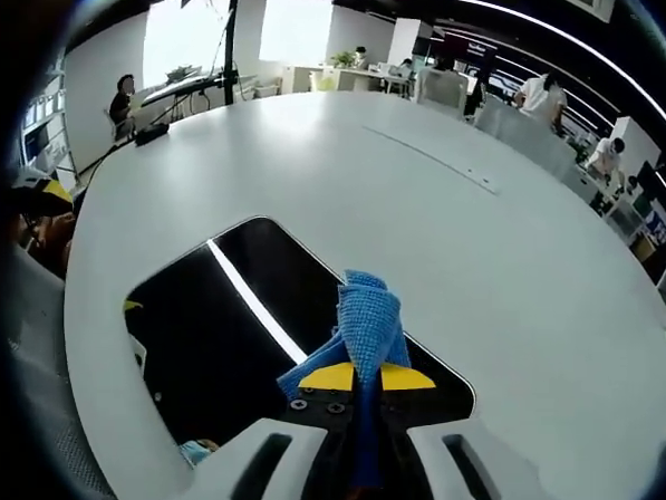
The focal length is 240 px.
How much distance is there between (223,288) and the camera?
6.07 inches

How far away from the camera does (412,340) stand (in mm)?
137

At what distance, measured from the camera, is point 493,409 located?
0.10 m

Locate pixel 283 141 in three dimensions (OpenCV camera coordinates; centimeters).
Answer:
(-8.4, -18.1, 35.8)

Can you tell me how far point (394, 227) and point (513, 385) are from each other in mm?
178

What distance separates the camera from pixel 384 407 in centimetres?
6.3

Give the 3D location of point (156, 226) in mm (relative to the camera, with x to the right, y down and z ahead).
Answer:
(-190, -27, 200)

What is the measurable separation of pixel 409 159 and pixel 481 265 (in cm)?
22.8

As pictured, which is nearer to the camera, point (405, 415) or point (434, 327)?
point (405, 415)

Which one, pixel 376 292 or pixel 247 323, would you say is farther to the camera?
pixel 247 323

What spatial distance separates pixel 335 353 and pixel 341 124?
469 mm

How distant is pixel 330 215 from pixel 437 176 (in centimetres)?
20.0

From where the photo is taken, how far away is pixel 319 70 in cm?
351.9

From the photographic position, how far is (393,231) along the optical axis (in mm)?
216

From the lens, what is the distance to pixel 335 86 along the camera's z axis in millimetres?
3270

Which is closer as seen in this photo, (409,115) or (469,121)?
(409,115)

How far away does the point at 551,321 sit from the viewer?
0.15 metres

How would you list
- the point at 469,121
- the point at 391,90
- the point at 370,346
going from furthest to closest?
the point at 391,90, the point at 469,121, the point at 370,346

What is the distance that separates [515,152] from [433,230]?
80.6 cm

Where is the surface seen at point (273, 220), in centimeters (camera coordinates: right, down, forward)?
(-5.3, -2.7, 20.7)

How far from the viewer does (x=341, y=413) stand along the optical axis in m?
0.06

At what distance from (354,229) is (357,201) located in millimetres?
47

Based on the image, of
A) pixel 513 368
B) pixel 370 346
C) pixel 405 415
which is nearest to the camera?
pixel 405 415
